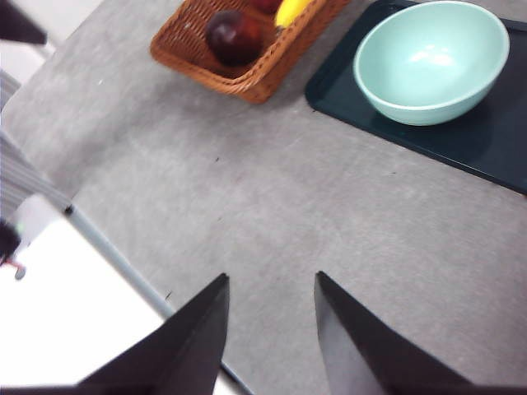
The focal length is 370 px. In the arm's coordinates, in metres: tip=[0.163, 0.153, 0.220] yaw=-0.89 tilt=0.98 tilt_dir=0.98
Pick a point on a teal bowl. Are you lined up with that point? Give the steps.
Teal bowl: pixel (432, 59)
Where the gripper would land, going straight down: (375, 363)
Gap right in the picture ~ 0.097 m
Gap up in the picture ~ 0.273 m
Picture right, in the arm's axes = (cos(yaw), sin(yaw)) = (cos(-0.89), sin(-0.89)) = (0.629, -0.777)
Picture up, in the arm's axes = (-sin(yaw), cos(yaw)) = (0.777, 0.629)
Move = gap right * picture right + gap up * picture up = 0.097 * (0.629, -0.777) + 0.273 * (0.777, 0.629) = (0.273, 0.096) m
Goal = tip + move = (0.163, 0.153) + (0.273, 0.096) = (0.436, 0.249) m
Distance to move = sqrt(0.273**2 + 0.096**2) = 0.289 m
Lined up (within 0.02 m)? 0.289 >= 0.02, so no
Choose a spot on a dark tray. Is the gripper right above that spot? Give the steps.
Dark tray: pixel (483, 143)
Where the gripper would land, going straight down: (375, 363)
Gap right in the picture ~ 0.117 m
Gap up in the picture ~ 0.169 m
Picture right, in the arm's axes = (cos(yaw), sin(yaw)) = (cos(-0.89), sin(-0.89)) = (0.629, -0.777)
Picture up, in the arm's axes = (-sin(yaw), cos(yaw)) = (0.777, 0.629)
Move = gap right * picture right + gap up * picture up = 0.117 * (0.629, -0.777) + 0.169 * (0.777, 0.629) = (0.205, 0.015) m
Goal = tip + move = (0.163, 0.153) + (0.205, 0.015) = (0.368, 0.168) m
Distance to move = sqrt(0.205**2 + 0.015**2) = 0.206 m
Lined up (within 0.02 m)? 0.206 >= 0.02, so no
